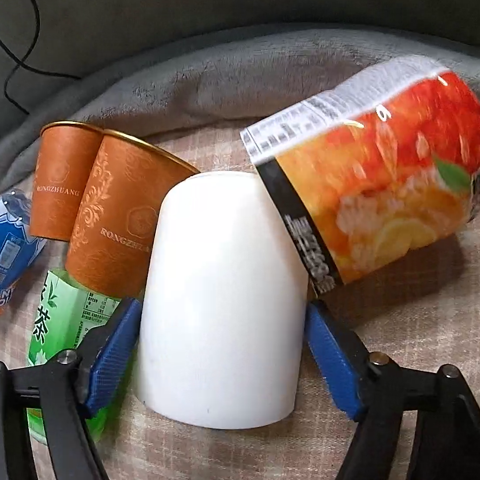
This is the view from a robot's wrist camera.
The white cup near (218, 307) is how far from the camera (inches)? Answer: Approximately 3.5 in
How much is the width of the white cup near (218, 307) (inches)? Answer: Approximately 2.5 in
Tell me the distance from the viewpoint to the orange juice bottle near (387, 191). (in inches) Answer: Approximately 3.1 in
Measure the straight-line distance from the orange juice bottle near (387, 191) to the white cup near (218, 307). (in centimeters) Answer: Approximately 6.9 cm
